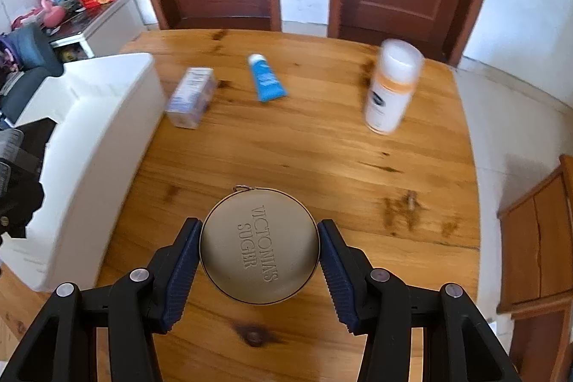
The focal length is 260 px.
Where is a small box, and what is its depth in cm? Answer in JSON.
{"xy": [192, 97], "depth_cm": 31.9}
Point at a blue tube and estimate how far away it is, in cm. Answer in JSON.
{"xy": [266, 79], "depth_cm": 34.8}
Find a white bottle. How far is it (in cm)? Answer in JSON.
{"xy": [391, 89], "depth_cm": 24.2}
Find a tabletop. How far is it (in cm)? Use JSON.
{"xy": [298, 148], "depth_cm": 30.4}
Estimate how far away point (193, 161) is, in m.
0.310
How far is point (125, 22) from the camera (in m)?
1.449
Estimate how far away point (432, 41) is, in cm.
139.3
